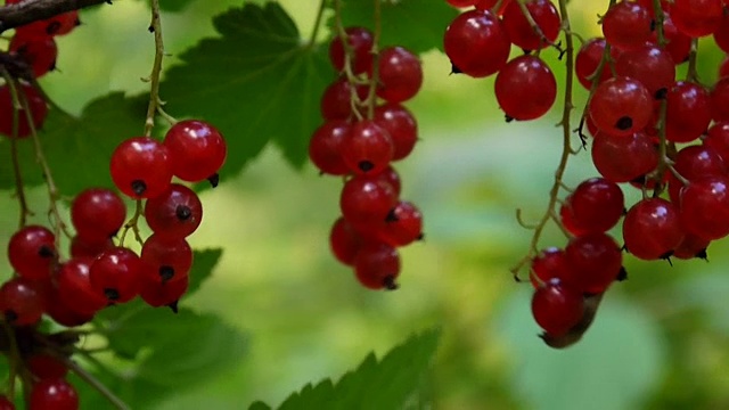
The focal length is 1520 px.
measured depth of the red currant berry at (x=525, y=88): 20.5 centimeters.
the red currant bunch at (x=368, y=153) aperture needed: 1.6 centimeters.
